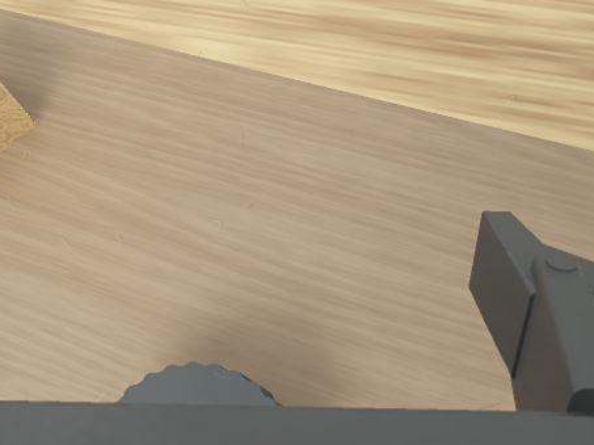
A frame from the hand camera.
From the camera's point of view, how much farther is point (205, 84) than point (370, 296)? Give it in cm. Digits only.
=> 3.5
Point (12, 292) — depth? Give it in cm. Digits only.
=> 20.0
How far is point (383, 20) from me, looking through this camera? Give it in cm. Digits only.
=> 23.1
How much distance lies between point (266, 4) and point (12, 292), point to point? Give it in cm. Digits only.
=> 15.2
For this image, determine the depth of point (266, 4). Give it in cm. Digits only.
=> 24.0
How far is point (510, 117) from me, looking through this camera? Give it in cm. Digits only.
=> 21.1
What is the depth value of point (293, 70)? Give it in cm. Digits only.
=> 22.6
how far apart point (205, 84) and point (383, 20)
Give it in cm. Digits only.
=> 7.8
